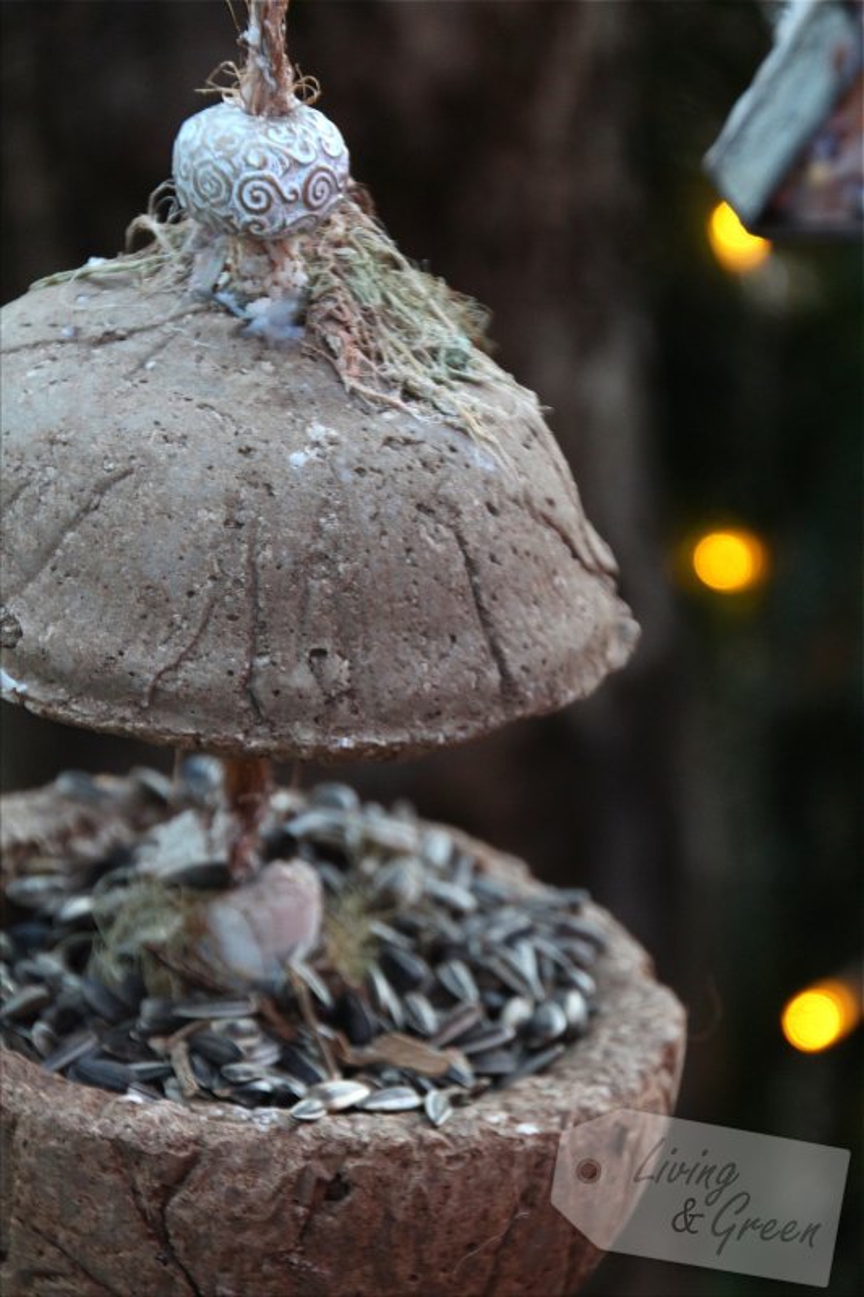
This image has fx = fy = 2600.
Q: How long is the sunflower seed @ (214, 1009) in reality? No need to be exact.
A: close to 12 mm
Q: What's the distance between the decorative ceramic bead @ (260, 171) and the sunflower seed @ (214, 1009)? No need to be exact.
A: I get 120 mm.
